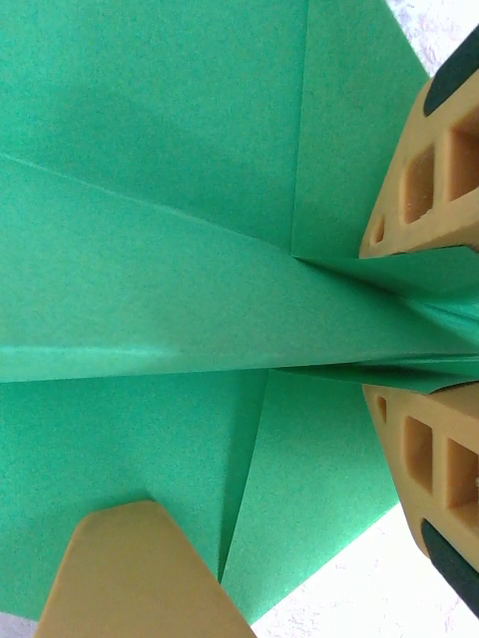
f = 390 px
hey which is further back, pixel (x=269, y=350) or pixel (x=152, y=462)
Pixel (x=152, y=462)
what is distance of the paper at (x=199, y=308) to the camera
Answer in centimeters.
6.8 centimeters
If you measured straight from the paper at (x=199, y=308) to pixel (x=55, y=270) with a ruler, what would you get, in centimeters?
2.4 centimeters
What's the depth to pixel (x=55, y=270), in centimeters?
6.2 centimeters
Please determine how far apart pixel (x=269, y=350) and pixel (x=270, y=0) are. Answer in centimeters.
7.1 centimeters
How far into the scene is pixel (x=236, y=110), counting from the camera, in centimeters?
8.3 centimeters
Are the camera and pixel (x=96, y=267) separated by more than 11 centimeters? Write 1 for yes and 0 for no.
0
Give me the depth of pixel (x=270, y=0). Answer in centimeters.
7.9 centimeters
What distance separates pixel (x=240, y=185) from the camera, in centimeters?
8.6 centimeters
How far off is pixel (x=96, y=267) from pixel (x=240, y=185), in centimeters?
3.7 centimeters
